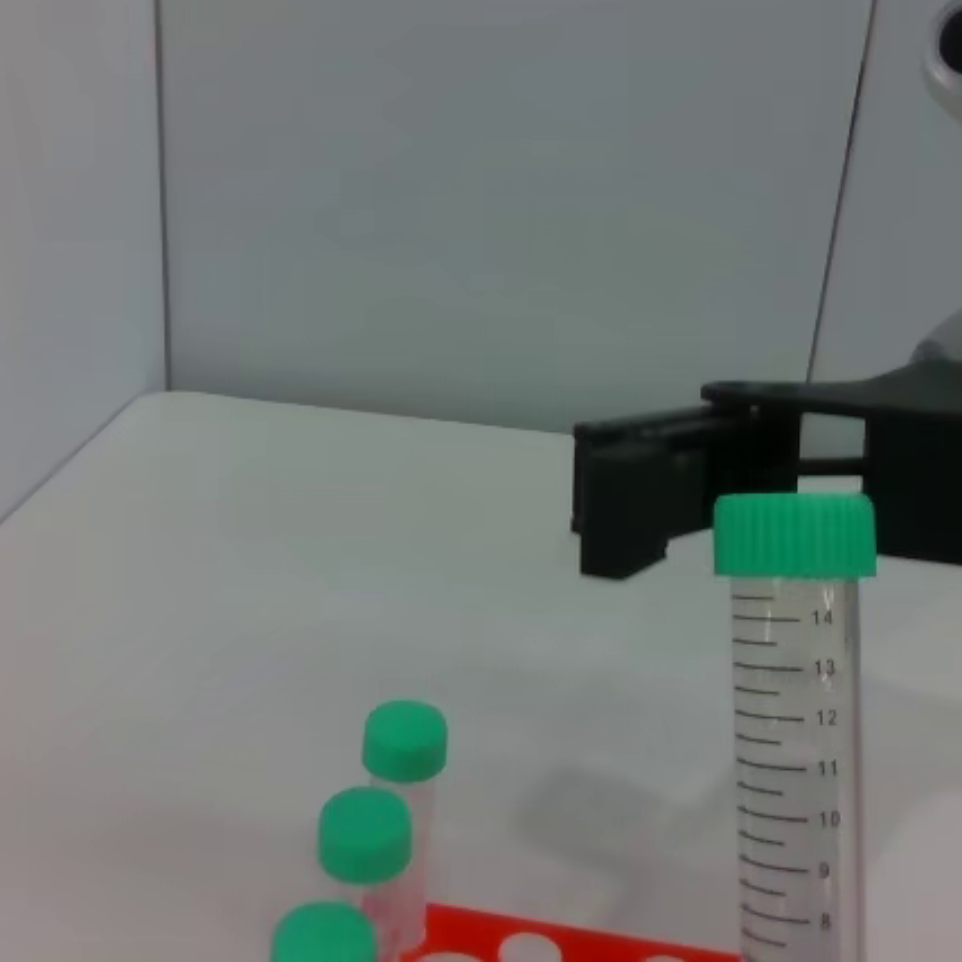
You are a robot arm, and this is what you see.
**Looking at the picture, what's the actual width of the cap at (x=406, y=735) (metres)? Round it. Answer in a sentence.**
Measured across, the cap at (x=406, y=735) comes to 0.02 m.

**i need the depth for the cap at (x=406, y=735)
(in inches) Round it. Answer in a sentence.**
The depth of the cap at (x=406, y=735) is 13 in.

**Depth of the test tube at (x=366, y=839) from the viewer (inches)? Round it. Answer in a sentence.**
The camera sees the test tube at (x=366, y=839) at a depth of 12 in.

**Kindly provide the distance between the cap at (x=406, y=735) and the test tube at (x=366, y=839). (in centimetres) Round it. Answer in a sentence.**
The real-world distance between the cap at (x=406, y=735) and the test tube at (x=366, y=839) is approximately 4 cm.

